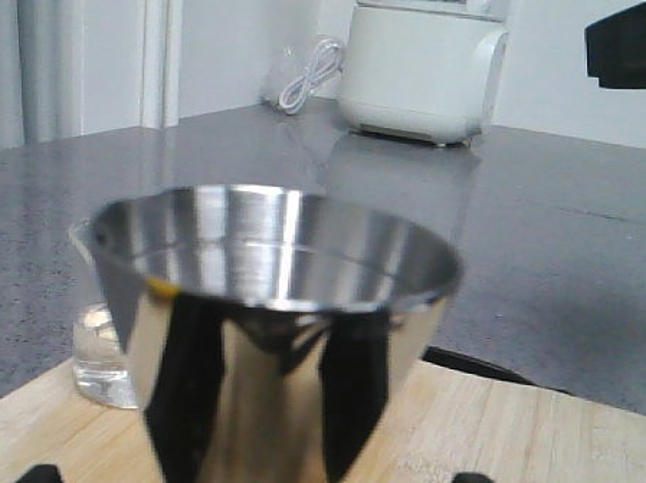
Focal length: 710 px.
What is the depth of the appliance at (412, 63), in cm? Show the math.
Real size ≈ 20.7 cm
Endpoints: (347, 52), (498, 78)
Apparent size = √((498 − 347)² + (78 − 52)²) = 153 px
Distance = focal length × real size / apparent size = 710 × 20.7 / 153 = 96.1 cm
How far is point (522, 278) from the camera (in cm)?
51.1
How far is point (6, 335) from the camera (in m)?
0.34
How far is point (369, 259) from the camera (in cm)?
10.0
